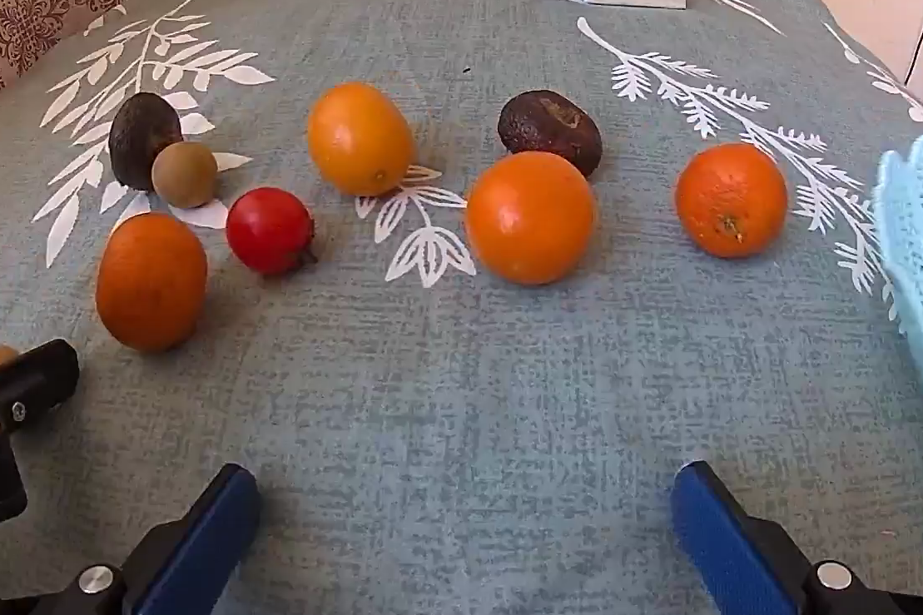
(1) If someone said the orange fruit near (530, 215) is to the right of the tomato near (270, 226) in this photo, would they be wrong?
Solution: no
(2) Which way, left or right, would the orange fruit near (530, 215) travel in the picture if someone kicked it straight at the tomato near (270, 226)?
Solution: left
